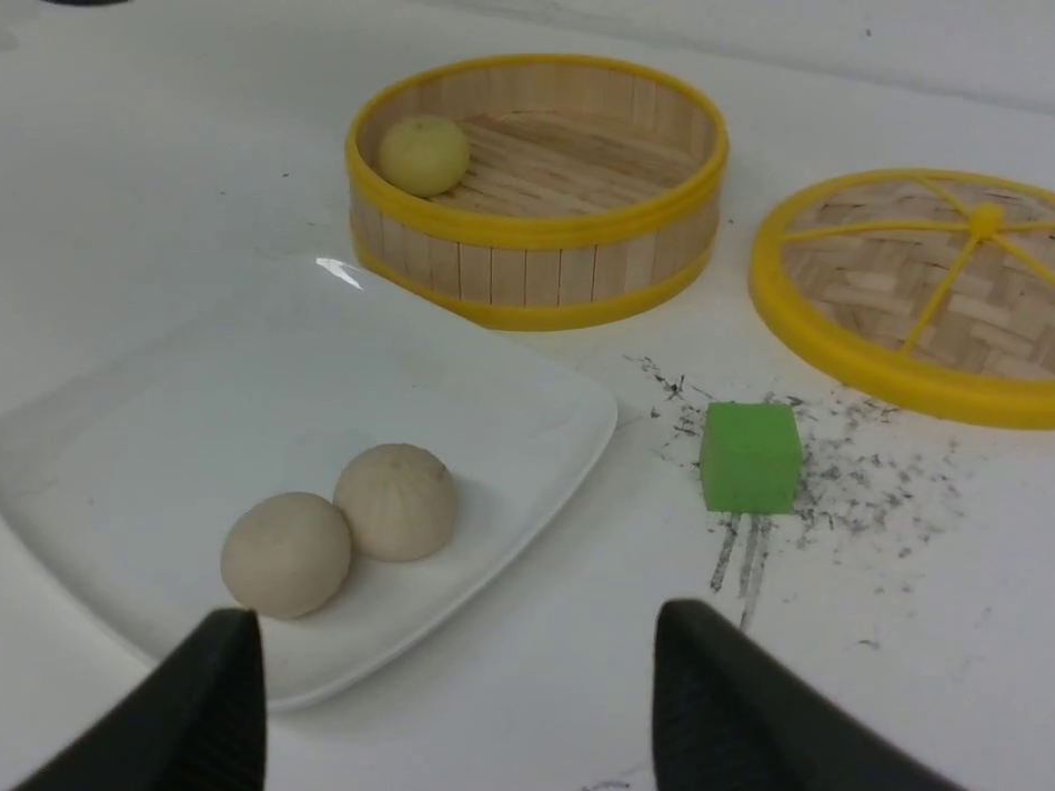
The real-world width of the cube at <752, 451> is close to 4 centimetres.
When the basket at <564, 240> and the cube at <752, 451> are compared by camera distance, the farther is the basket.
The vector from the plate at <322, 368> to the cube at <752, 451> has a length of 22 centimetres.
